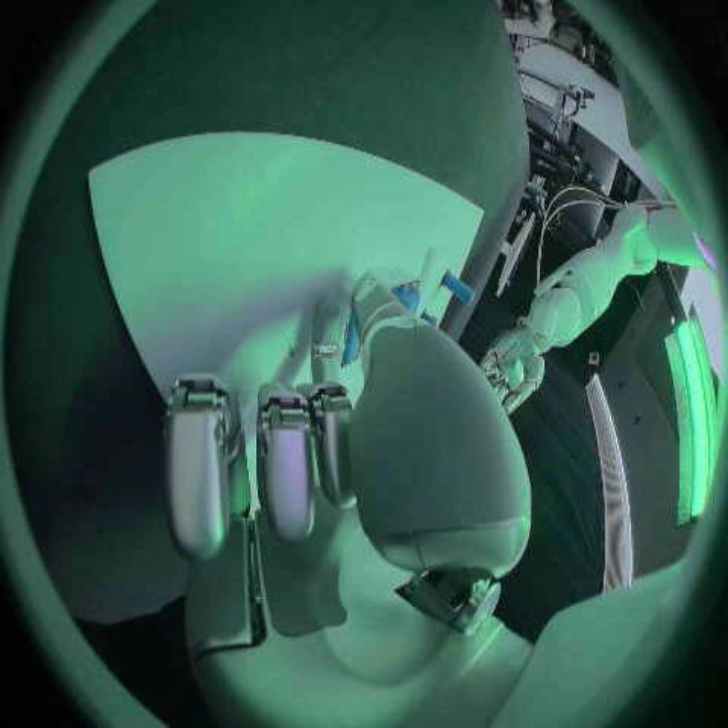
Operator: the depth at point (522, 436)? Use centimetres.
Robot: Roughly 104.1 centimetres.
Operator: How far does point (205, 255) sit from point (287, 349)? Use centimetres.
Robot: Around 7.1 centimetres, point to point.
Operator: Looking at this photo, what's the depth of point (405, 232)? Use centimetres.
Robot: Looks like 15.5 centimetres.
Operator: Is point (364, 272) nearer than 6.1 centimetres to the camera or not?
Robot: no
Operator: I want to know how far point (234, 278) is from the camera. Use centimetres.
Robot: The camera is 8.2 centimetres from point (234, 278).
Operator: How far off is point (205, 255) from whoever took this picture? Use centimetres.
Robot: Roughly 6.6 centimetres.
